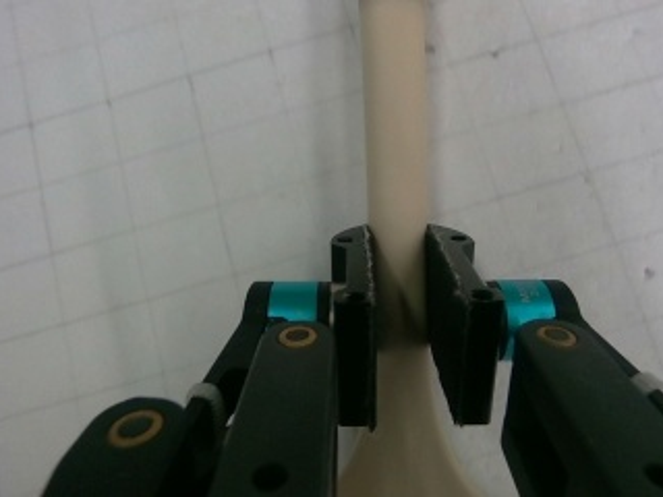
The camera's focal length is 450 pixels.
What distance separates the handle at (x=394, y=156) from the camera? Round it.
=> 9 cm
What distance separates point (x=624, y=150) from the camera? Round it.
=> 11 cm
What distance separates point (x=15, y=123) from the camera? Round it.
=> 13 cm
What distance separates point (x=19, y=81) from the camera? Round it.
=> 14 cm
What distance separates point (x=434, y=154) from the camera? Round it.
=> 12 cm
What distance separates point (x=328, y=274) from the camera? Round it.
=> 12 cm
